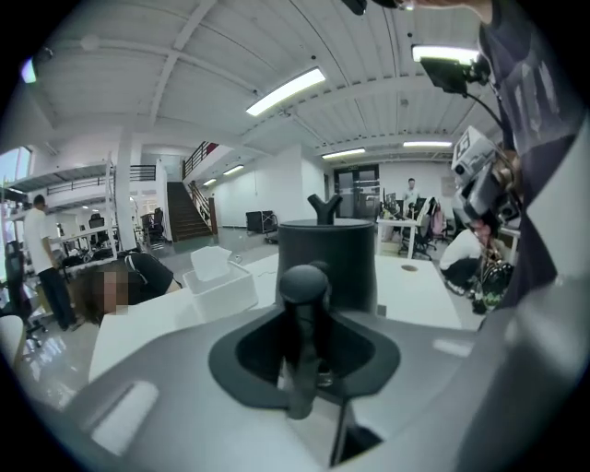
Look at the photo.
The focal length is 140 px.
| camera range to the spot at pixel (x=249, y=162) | 4.40 m |
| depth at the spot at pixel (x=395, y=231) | 2.73 m |
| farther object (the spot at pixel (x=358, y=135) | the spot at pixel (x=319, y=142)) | the spot at pixel (x=319, y=142) |
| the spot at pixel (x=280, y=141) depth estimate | 3.29 m |
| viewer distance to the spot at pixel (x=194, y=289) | 0.23 m |
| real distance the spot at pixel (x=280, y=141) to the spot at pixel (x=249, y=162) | 1.67 m |
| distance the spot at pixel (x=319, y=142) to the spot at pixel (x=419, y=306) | 4.29 m |
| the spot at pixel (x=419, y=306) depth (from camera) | 0.21 m |
